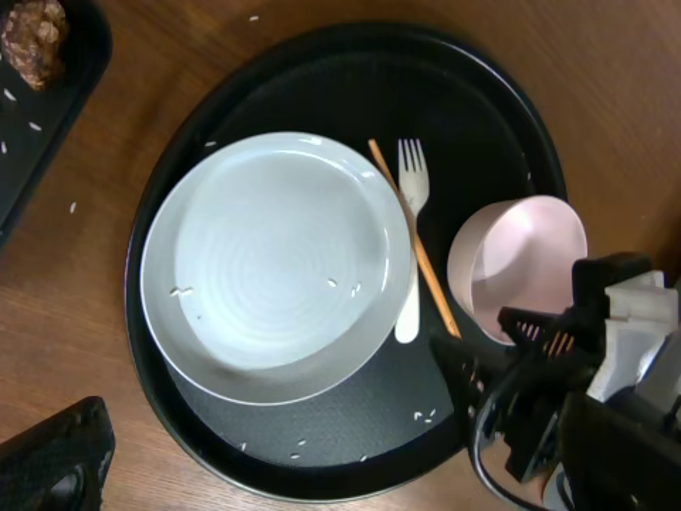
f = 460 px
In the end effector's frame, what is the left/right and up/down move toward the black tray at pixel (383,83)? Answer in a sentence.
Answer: Go 0.03 metres right and 0.04 metres up.
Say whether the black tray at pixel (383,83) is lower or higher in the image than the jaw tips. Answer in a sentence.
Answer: The black tray at pixel (383,83) is higher in the image.
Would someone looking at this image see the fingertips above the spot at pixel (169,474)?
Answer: Yes.
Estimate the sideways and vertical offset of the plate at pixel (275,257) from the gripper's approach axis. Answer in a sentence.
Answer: Move 0.04 metres left and 0.07 metres down.
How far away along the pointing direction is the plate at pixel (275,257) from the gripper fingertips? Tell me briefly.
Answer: About 0.22 metres.
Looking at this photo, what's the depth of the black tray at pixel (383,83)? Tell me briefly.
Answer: Estimated at 0.32 metres.
